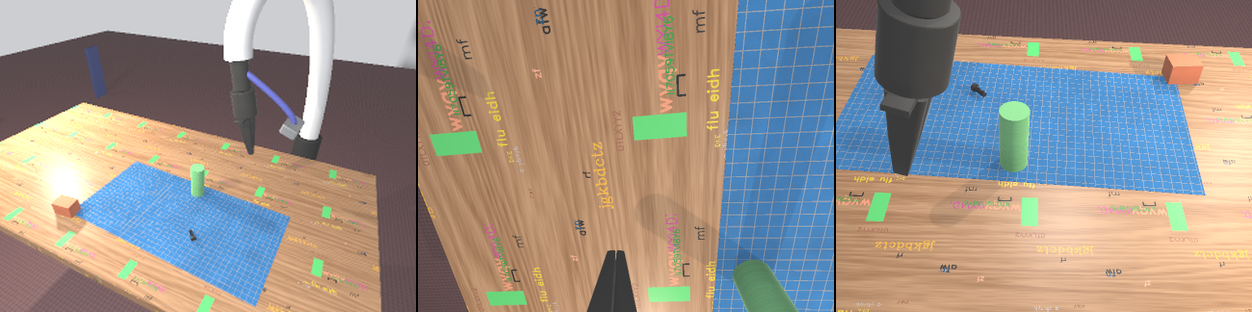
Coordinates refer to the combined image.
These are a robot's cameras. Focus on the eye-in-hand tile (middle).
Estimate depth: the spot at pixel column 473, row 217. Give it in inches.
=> 9.2 inches.
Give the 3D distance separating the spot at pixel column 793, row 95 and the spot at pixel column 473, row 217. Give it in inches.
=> 11.4 inches.
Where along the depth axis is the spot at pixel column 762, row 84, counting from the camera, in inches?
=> 7.1 inches.
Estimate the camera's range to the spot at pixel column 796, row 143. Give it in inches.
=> 7.6 inches.
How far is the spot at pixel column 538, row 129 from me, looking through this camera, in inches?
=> 7.9 inches.
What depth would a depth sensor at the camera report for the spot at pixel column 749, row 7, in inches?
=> 6.5 inches.
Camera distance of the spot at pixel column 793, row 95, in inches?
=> 7.1 inches.
